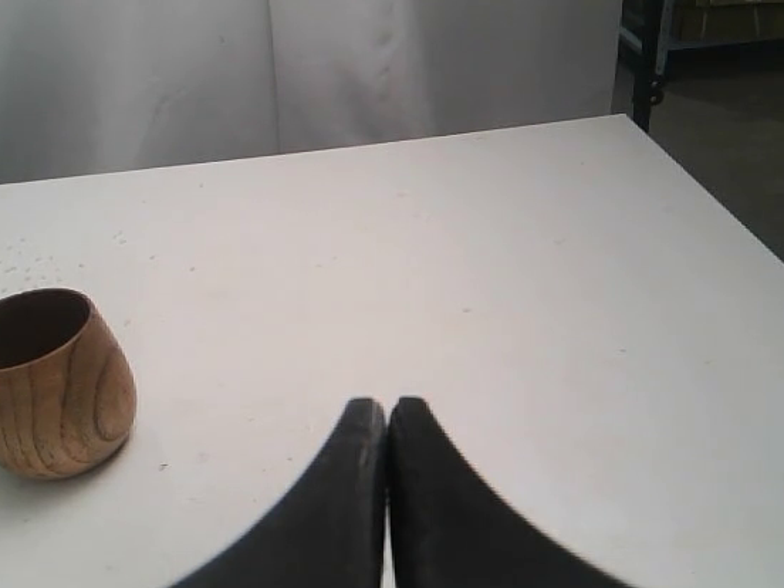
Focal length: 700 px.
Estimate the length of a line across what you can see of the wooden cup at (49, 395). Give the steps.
Real size ≈ 9.6 cm
Edge pixels: (1, 300), (86, 469)
Size in the image = √((86 - 1)² + (469 - 300)²) = 189 px
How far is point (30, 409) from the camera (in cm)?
32.6
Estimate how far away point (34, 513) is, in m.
0.342
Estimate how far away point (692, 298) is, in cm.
44.4
